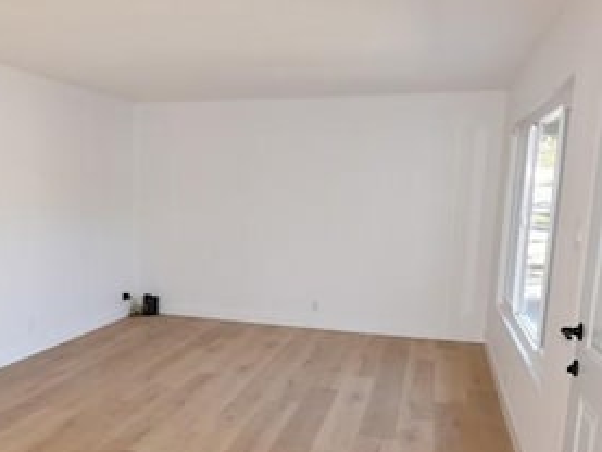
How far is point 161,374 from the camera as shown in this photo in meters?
4.65

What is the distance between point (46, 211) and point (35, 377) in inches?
63.9

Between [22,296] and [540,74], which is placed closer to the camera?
[540,74]

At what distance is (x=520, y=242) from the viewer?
16.4ft

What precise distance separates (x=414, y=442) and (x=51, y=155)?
13.2 ft

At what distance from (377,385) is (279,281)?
224cm

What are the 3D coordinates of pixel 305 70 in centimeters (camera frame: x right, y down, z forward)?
(-1, -121, 489)

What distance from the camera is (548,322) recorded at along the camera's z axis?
3038 millimetres

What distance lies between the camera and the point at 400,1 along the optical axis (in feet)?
10.1

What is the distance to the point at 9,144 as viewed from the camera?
4.75 metres

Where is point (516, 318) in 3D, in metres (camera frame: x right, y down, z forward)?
(1.56, 0.72, 4.58)

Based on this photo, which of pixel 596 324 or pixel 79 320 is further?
pixel 79 320

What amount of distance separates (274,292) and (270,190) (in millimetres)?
1153

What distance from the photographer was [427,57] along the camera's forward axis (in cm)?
447

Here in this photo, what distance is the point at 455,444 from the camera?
3662 mm

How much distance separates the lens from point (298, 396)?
433 cm

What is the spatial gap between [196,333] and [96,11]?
3696 millimetres

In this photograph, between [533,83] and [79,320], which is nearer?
[533,83]

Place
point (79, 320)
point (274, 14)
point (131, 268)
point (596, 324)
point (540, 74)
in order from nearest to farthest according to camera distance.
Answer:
point (596, 324) → point (274, 14) → point (540, 74) → point (79, 320) → point (131, 268)

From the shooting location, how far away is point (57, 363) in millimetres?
4782

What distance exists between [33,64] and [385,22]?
2.80m

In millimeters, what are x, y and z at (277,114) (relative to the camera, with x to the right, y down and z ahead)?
(-312, -1179, 6539)

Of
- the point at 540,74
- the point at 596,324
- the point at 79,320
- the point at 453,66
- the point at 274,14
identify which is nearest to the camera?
the point at 596,324
